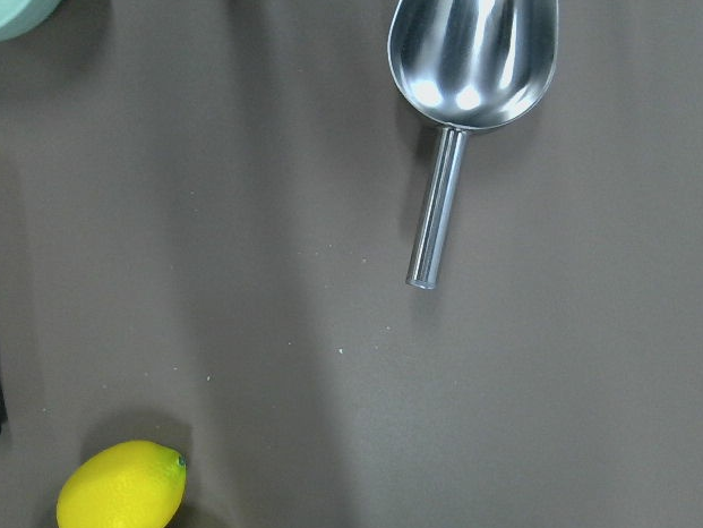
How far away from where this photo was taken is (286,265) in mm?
370

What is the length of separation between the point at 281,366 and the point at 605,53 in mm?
307

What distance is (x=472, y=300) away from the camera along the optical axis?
0.367 meters

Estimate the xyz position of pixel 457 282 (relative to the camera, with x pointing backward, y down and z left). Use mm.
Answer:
(-366, 13, -74)

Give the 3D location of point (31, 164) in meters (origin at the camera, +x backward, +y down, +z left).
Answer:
(-0.370, -0.070, 0.227)

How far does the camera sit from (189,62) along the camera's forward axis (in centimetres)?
35.8

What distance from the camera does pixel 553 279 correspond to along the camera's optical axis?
1.190ft

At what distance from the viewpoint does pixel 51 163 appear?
370 mm

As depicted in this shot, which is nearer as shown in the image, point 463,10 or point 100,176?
point 463,10

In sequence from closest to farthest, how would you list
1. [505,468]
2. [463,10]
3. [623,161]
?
1. [463,10]
2. [623,161]
3. [505,468]

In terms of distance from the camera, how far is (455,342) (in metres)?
0.371

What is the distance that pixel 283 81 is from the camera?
0.356 m

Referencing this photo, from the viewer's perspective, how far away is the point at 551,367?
0.370 m

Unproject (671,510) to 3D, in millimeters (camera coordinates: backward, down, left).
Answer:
(-378, 179, -232)

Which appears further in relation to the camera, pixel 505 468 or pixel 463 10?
pixel 505 468

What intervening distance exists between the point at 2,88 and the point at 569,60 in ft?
1.280

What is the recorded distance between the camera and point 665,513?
37.8 centimetres

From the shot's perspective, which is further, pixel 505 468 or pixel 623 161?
pixel 505 468

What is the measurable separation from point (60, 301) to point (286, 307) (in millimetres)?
165

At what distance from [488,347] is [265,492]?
0.643ft

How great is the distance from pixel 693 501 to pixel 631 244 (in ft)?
0.637

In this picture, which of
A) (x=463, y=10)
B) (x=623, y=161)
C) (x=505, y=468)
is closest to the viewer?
(x=463, y=10)

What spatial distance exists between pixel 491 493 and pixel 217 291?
0.247 metres
